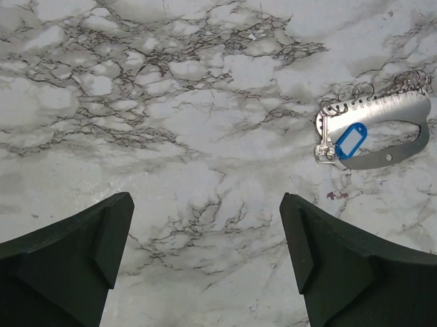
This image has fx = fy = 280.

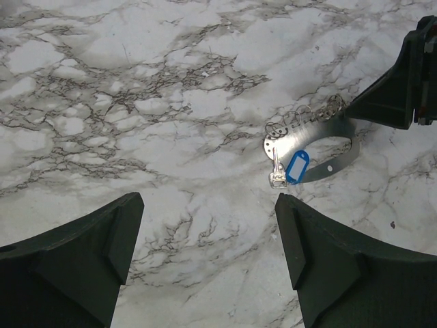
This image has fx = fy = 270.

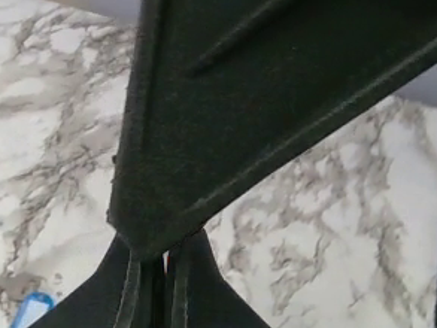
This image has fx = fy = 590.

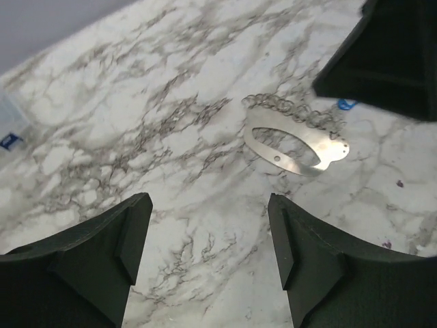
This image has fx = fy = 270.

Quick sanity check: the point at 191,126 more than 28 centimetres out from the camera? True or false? True
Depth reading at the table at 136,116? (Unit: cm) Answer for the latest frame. 43.2 centimetres, roughly.
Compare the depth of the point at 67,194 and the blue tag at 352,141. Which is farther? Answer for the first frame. The blue tag at 352,141, I'd say.
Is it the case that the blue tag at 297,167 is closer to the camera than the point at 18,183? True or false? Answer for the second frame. False
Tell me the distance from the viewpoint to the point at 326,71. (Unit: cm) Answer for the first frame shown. Roughly 32.2 centimetres.
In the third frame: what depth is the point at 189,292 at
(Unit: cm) 9.8 centimetres, roughly.
